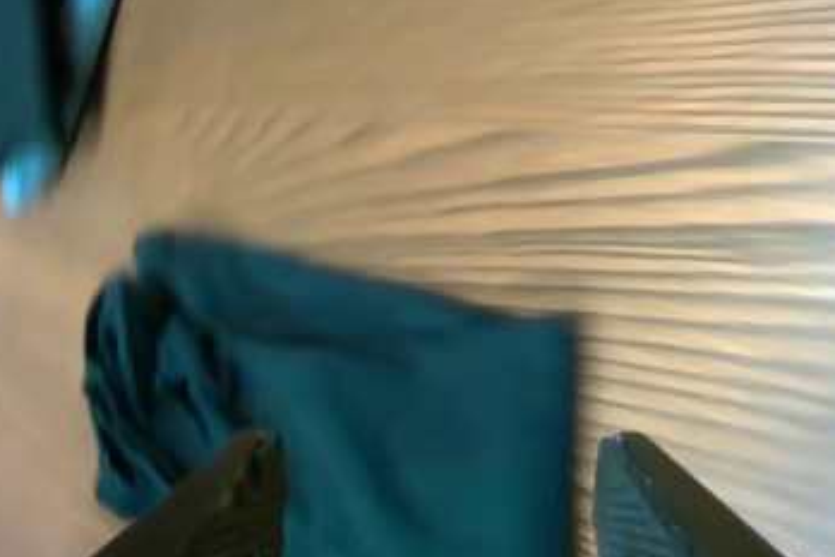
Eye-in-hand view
[request] Checking: how far is the dark garment located at x=409, y=385 from my camera right now?
Options: 31 centimetres | 19 centimetres
[reply] 31 centimetres
[request] For alignment with the dark garment located at x=409, y=385, is a left correction of the hand required?
Options: Yes | No
[reply] Yes
